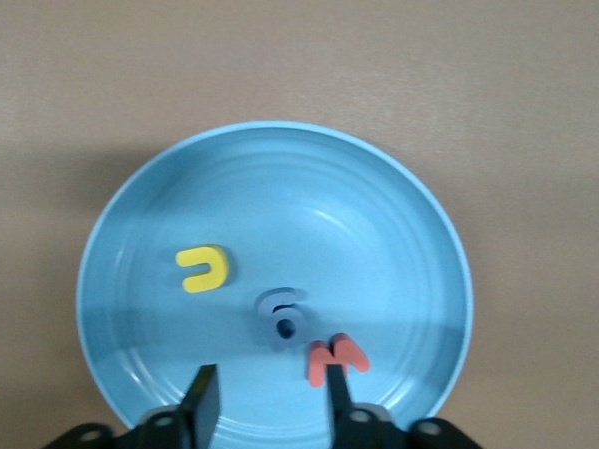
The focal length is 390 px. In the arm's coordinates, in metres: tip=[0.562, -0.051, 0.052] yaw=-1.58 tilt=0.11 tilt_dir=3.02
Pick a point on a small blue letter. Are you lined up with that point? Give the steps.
Small blue letter: at (283, 317)
Where the gripper would land: (277, 332)
Error right in the image ≈ 0.003 m
Error up in the image ≈ 0.008 m
Image right, in the arm's axes = (cos(yaw), sin(yaw)) = (cos(-1.58), sin(-1.58)) = (-0.009, -1.000)
Image up, in the arm's axes = (-sin(yaw), cos(yaw)) = (1.000, -0.009)
Move = error right × image right + error up × image up = 0.003 × (-0.009, -1.000) + 0.008 × (1.000, -0.009) = (0.008, -0.003) m
Target = tip + move = (0.562, -0.051) + (0.008, -0.003) = (0.570, -0.054) m
Distance to move = √(0.008² + (-0.003)²) = 0.009 m
Lined up (within 0.02 m)? 0.009 < 0.02, so yes
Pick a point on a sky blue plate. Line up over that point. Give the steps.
Sky blue plate: at (375, 230)
Where the gripper would land: (277, 332)
Error right in the image ≈ 0.053 m
Error up in the image ≈ 0.054 m
Image right, in the arm's axes = (cos(yaw), sin(yaw)) = (cos(-1.58), sin(-1.58)) = (-0.009, -1.000)
Image up, in the arm's axes = (-sin(yaw), cos(yaw)) = (1.000, -0.009)
Move = error right × image right + error up × image up = 0.053 × (-0.009, -1.000) + 0.054 × (1.000, -0.009) = (0.054, -0.053) m
Target = tip + move = (0.562, -0.051) + (0.054, -0.053) = (0.616, -0.104) m
Distance to move = √(0.054² + (-0.053)²) = 0.076 m
Already lined up (within 0.02 m)? 0.076 ≥ 0.02, so no
